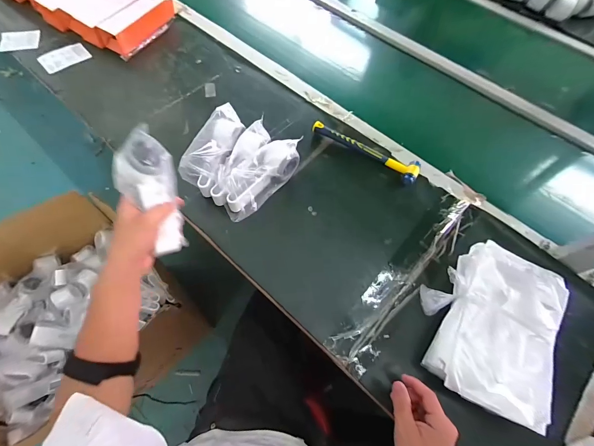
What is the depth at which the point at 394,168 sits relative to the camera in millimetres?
621

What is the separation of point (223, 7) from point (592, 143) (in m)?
1.825

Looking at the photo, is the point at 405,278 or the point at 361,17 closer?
the point at 405,278

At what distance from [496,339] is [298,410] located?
387mm

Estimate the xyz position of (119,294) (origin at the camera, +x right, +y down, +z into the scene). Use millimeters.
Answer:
(-234, 94, 371)

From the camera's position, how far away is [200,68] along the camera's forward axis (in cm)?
73.8

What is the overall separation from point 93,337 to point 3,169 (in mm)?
1873

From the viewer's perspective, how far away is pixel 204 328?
3.820 ft

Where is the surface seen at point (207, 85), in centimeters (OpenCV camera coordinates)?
(-22.2, -33.7, 71.4)

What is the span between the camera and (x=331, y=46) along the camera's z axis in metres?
1.797

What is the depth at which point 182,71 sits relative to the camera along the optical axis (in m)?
0.734

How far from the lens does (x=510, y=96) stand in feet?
2.486

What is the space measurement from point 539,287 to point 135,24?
1027 millimetres

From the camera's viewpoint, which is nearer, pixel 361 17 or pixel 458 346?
pixel 458 346

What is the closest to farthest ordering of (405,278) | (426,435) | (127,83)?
(426,435)
(405,278)
(127,83)

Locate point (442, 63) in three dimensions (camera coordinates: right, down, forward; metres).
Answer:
(0.387, -0.428, 0.809)

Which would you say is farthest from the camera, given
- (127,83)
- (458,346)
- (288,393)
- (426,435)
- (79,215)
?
(79,215)

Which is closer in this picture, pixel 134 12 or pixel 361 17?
pixel 134 12

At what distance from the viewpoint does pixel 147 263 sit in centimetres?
40.0

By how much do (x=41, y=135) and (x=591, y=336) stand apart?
234.9 centimetres

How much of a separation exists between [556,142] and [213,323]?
1235 millimetres

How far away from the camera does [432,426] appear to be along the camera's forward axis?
0.377 m

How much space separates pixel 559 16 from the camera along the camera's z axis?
903 mm
